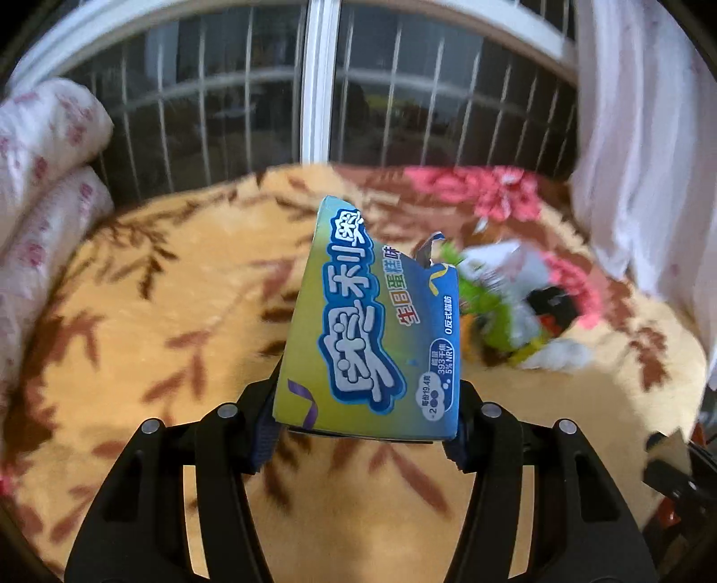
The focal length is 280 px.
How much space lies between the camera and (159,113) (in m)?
0.409

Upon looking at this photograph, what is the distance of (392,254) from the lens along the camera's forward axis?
0.312ft

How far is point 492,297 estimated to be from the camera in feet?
0.751

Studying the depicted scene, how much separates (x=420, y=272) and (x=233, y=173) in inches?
25.61

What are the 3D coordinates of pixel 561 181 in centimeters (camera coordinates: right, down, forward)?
(61.9, -33.9, 63.5)

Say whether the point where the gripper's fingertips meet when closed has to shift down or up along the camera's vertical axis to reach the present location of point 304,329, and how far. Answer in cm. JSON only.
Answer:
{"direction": "up", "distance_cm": 2.4}

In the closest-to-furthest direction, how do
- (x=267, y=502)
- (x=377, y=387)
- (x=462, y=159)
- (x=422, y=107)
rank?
1. (x=377, y=387)
2. (x=267, y=502)
3. (x=422, y=107)
4. (x=462, y=159)

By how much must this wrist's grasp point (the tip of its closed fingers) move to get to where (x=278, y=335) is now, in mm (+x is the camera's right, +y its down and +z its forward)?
(-70, 3, 99)

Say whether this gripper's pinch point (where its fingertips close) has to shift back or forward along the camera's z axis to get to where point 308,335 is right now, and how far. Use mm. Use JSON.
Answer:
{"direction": "back", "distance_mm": 53}

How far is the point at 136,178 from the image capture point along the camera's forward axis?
1.610ft

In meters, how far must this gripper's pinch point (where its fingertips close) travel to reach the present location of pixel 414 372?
0.059

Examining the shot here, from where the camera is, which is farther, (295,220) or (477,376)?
(295,220)

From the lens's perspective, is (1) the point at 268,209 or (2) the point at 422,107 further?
(2) the point at 422,107

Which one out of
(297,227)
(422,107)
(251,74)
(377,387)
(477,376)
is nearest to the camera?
(377,387)

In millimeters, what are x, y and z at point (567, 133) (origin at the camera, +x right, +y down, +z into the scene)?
(728, -554, 642)

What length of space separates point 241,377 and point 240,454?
0.153 m

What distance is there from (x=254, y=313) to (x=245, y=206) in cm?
22.9

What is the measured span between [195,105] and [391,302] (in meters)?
0.669

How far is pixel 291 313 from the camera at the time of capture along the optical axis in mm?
250

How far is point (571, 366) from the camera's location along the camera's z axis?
217 mm

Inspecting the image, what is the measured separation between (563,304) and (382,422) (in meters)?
0.270

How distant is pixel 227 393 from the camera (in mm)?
185

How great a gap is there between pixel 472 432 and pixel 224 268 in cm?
29.7

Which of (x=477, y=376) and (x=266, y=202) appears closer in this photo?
(x=477, y=376)

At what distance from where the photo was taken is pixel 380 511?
0.428 feet

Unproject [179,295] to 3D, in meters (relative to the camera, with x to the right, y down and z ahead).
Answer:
(-0.191, 0.004, 0.248)

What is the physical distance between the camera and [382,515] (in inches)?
5.02
